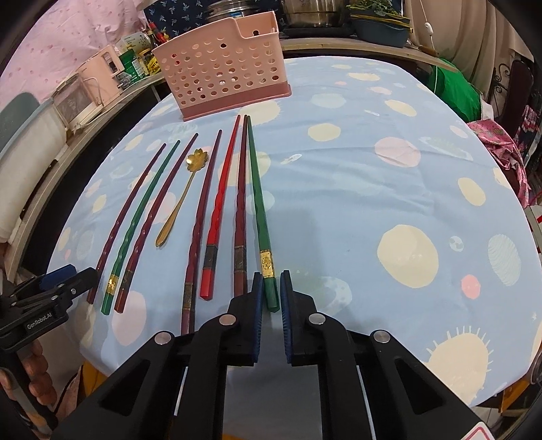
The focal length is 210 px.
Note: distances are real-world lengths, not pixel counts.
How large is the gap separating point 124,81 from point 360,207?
104.0 cm

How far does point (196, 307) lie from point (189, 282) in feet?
0.061

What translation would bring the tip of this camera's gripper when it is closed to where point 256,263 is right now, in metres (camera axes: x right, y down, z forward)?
(-0.011, -0.013, 0.009)

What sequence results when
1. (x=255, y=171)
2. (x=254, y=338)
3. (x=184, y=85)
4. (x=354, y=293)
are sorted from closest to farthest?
(x=254, y=338) < (x=354, y=293) < (x=255, y=171) < (x=184, y=85)

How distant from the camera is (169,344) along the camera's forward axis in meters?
0.060

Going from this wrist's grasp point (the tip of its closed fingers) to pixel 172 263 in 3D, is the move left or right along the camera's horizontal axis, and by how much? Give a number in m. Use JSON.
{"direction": "left", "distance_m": 0.081}

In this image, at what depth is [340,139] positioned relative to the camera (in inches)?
7.48

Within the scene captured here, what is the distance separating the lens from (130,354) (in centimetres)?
11.3

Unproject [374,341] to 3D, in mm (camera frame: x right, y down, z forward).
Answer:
(38, 42, 62)

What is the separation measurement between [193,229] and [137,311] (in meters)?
0.085

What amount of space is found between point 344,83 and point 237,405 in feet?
1.365

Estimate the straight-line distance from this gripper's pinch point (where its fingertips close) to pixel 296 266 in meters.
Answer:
0.018

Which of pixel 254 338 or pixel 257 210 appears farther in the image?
pixel 257 210

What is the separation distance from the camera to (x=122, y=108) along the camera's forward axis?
426mm

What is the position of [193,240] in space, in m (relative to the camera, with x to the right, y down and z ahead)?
(-0.062, 0.010, 0.156)

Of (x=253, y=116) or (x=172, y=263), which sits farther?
(x=253, y=116)

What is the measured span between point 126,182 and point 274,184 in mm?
223

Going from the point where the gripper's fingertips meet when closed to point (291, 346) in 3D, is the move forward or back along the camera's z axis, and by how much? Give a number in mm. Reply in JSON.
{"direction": "back", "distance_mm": 61}

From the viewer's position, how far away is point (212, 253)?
146 mm

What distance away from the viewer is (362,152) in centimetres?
17.4

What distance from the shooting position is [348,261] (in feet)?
0.413

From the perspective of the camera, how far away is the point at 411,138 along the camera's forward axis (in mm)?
175

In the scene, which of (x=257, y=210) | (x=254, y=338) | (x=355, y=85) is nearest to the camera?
(x=254, y=338)

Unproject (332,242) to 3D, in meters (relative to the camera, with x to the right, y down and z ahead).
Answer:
(0.040, 0.010, 0.135)

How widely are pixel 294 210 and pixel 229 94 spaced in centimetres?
23.2

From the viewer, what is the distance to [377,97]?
23.4 centimetres

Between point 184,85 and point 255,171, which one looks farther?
point 184,85
